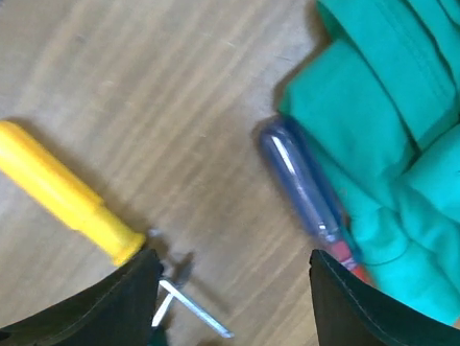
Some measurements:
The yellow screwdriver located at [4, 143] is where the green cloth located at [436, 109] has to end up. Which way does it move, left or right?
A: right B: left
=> B
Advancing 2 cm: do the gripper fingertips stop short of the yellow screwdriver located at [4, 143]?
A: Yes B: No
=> A
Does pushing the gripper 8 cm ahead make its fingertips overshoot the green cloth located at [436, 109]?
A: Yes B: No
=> A
